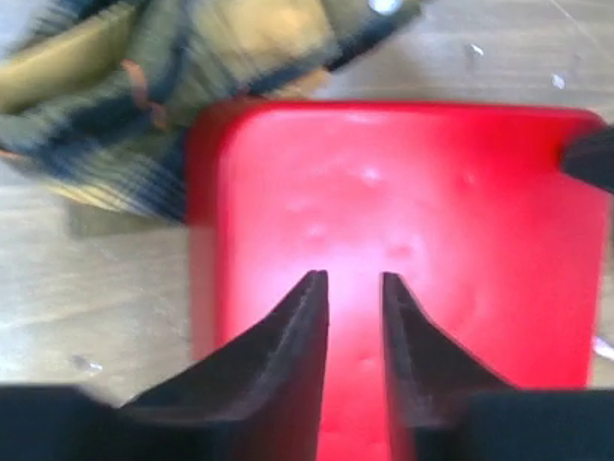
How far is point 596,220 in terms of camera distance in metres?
0.258

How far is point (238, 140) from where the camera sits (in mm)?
199

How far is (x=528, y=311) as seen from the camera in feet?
0.839

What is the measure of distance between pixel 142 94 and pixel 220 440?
0.488 feet

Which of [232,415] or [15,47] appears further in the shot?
[15,47]

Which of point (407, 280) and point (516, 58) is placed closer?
point (407, 280)

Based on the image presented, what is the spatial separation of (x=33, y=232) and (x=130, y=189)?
4.4 cm

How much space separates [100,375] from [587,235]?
227mm

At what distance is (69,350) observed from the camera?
265mm

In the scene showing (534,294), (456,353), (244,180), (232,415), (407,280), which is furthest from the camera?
(534,294)

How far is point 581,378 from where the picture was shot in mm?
279

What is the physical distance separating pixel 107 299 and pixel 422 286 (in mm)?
135

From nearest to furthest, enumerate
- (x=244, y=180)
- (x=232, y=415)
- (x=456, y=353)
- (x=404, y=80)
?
(x=232, y=415) < (x=456, y=353) < (x=244, y=180) < (x=404, y=80)

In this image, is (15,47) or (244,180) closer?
(244,180)

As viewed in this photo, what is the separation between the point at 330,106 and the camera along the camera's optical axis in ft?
0.684

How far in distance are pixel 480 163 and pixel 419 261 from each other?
1.84 inches

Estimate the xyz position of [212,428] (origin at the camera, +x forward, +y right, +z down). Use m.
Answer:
(0.052, -0.008, 0.017)

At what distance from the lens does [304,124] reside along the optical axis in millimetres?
205

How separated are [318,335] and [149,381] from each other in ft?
0.604

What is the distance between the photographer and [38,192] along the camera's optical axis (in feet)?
0.809

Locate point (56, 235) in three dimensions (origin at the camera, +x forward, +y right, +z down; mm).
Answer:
(252, -101, 2)

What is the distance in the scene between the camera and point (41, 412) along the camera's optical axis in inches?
1.39

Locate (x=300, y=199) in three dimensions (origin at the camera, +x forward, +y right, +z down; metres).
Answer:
(0.210, -0.002, -0.011)
